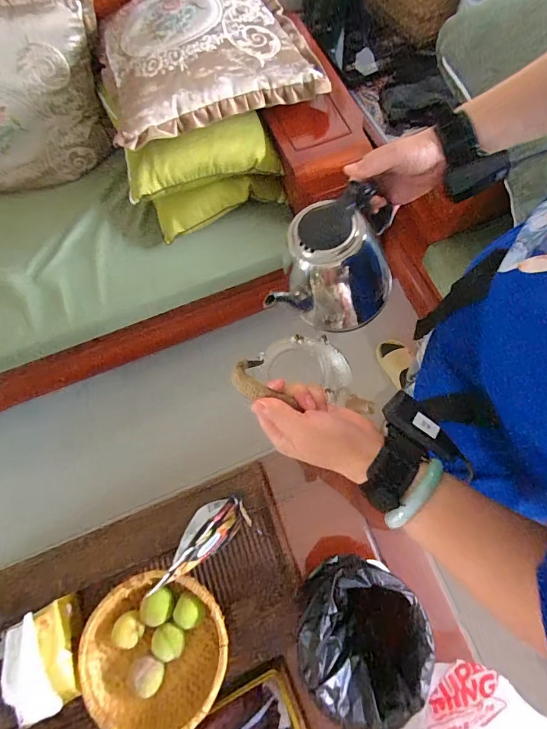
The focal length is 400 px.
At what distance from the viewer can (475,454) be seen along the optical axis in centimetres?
38.2

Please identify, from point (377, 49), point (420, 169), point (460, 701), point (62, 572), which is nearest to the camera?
point (420, 169)

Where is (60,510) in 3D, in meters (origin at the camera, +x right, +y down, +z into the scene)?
(-0.823, 0.552, 1.752)

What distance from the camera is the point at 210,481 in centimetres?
78.8

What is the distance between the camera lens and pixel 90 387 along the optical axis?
1.67m

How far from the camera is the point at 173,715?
667 mm

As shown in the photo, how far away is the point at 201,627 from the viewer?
2.404 feet

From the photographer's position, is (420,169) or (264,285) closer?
(420,169)

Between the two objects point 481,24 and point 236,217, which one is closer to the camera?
point 481,24

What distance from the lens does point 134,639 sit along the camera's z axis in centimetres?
69.9

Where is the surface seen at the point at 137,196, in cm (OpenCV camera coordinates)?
(-28.8, -36.7, 84.3)

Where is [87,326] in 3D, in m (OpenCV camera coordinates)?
(-0.411, -0.097, 0.935)

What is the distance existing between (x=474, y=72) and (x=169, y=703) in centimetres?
122.5

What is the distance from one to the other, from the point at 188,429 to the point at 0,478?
0.69 m

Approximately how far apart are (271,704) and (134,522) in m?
0.35

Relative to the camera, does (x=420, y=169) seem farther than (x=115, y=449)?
No

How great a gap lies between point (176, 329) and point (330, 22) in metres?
0.94

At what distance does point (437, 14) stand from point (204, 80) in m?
0.66

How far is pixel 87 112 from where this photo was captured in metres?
0.95

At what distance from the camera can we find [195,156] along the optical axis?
0.82 meters

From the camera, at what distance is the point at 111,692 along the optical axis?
0.70m

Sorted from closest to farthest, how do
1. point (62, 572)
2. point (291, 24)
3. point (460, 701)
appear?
point (460, 701)
point (62, 572)
point (291, 24)

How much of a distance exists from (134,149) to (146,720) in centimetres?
94.2
